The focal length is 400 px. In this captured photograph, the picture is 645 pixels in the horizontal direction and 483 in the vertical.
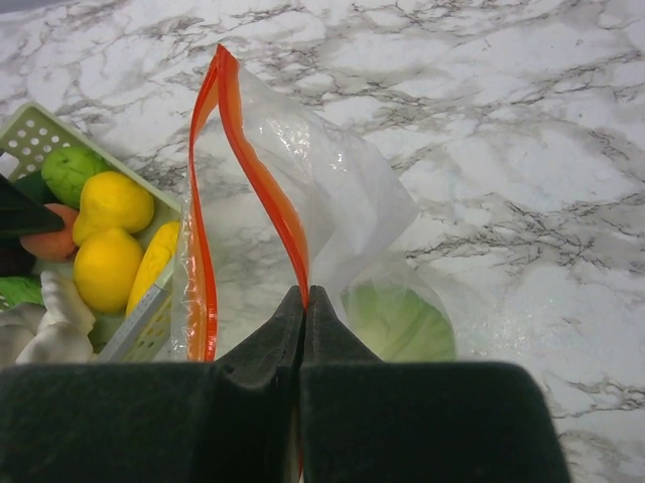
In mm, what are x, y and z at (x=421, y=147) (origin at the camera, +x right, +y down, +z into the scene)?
(98, -97, 400)

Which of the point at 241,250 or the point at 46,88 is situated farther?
the point at 46,88

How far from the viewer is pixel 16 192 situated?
1.222 feet

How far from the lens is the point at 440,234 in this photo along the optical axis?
36.9cm

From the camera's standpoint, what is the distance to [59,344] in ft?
0.969

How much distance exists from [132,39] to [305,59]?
0.272 meters

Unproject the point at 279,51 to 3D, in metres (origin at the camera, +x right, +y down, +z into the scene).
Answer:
(-0.056, -0.235, 0.481)

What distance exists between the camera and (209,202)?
44.0 centimetres

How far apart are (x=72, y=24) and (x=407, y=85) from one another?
53.1 cm

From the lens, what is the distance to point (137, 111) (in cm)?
50.8

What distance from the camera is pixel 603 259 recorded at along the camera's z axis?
330 mm

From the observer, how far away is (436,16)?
0.442 m

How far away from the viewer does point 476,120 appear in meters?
0.394

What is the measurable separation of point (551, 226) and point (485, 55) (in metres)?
0.198

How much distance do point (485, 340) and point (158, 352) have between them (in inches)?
12.25

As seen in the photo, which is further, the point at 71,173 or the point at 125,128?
the point at 125,128

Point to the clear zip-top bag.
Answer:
[343, 190]

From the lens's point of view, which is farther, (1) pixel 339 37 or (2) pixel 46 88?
(2) pixel 46 88
